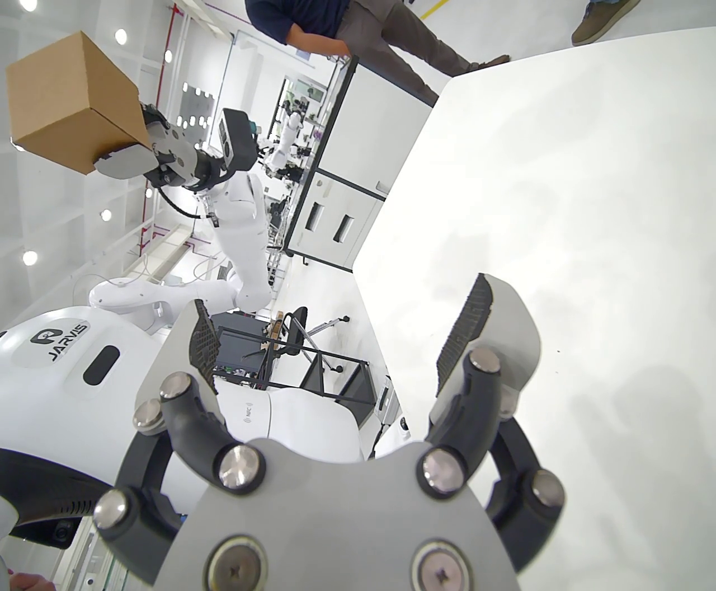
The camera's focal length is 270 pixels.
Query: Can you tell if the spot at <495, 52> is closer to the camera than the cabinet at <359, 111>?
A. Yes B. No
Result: B.
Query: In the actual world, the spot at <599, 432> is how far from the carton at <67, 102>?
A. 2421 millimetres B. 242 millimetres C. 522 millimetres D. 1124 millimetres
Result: C.
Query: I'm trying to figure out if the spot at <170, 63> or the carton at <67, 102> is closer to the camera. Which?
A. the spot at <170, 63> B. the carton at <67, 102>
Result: B.
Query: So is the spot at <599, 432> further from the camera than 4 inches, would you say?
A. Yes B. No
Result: A.
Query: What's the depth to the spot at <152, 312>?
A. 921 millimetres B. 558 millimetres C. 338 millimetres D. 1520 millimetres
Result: B.
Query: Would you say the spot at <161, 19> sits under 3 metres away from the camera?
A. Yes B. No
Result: B.
